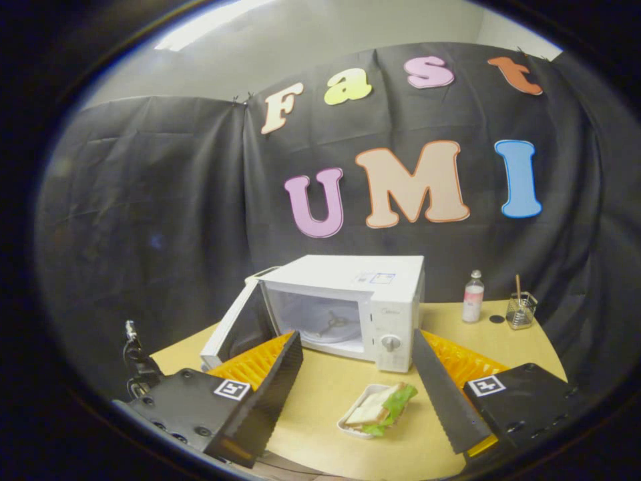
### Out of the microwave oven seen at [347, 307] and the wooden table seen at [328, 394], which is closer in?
wooden table

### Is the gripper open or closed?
It is open.

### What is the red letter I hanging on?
The letter I is blue, not red, and it hangs on a black curtain.

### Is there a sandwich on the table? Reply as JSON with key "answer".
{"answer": "yes"}

